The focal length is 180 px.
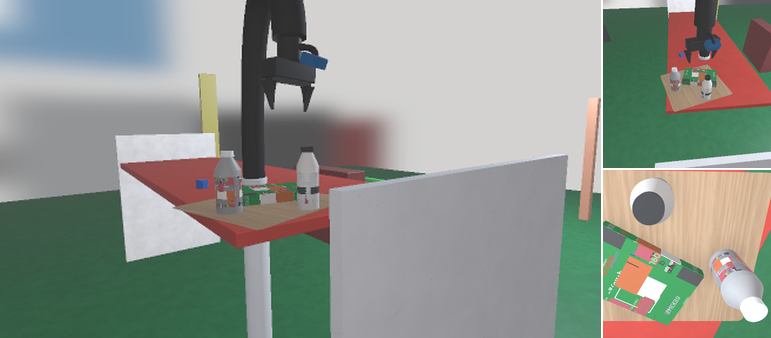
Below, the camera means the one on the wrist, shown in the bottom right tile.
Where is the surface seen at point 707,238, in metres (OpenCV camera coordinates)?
(0.037, -0.028, 0.334)

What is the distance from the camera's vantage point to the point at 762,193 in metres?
0.311

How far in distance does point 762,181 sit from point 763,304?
7.73 inches

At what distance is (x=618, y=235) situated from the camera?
28.9cm

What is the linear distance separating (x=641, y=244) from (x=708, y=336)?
285 mm

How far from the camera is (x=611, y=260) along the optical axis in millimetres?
306

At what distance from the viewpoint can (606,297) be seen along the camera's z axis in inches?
13.22

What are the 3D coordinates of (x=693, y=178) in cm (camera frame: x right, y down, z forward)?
(1.0, -12.1, 28.9)

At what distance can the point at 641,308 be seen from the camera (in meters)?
0.354

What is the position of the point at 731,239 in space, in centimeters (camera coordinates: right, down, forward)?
(8.0, -2.8, 33.9)

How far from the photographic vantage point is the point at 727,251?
335 millimetres

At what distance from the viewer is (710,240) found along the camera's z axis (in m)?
0.336

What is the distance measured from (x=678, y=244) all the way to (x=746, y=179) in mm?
155

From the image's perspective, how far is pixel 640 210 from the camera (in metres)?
0.163

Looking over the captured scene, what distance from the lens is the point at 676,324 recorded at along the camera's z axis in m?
0.413
